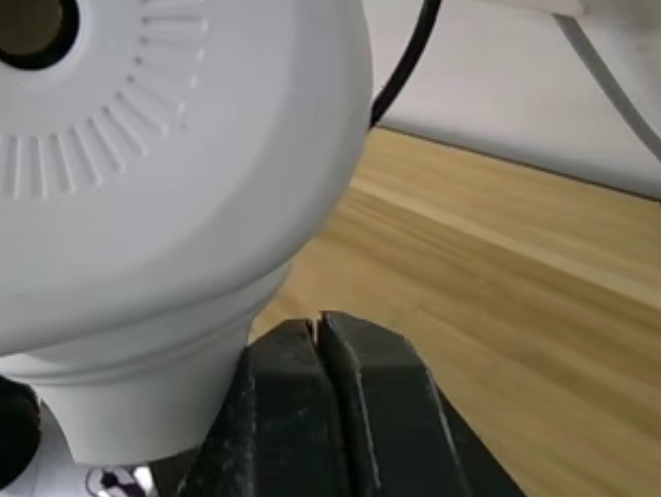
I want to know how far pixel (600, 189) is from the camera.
483 mm
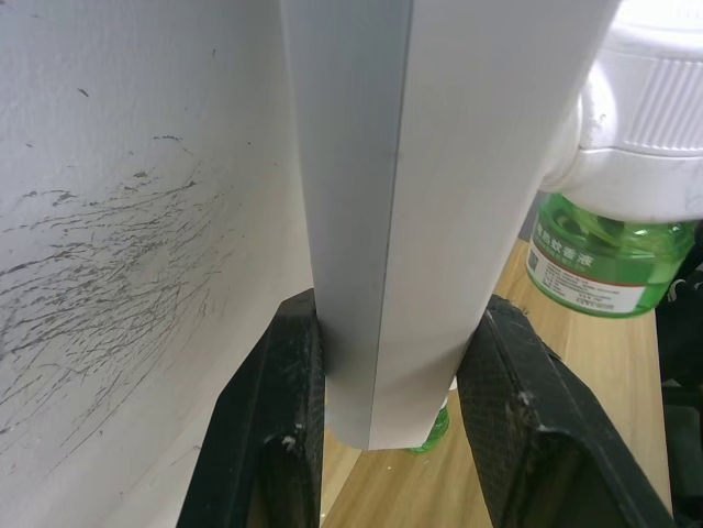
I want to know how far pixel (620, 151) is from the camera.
79 mm
